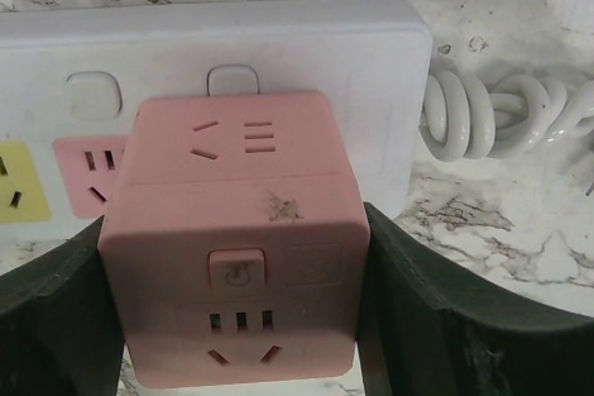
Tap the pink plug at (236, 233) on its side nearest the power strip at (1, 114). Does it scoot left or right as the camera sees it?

right

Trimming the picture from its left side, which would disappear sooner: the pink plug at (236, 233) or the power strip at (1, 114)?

the power strip

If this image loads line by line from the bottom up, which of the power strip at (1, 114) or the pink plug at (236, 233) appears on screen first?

the pink plug

